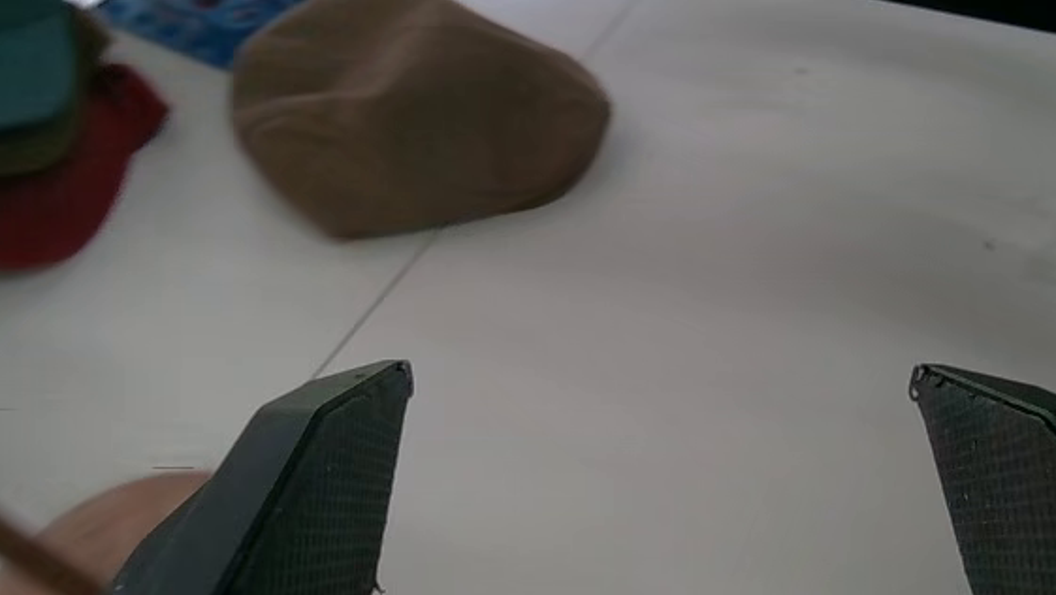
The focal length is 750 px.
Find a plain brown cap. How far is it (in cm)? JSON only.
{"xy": [396, 112], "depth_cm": 42.2}
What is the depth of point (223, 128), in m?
0.522
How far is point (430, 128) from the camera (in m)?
0.432
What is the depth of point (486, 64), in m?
0.454
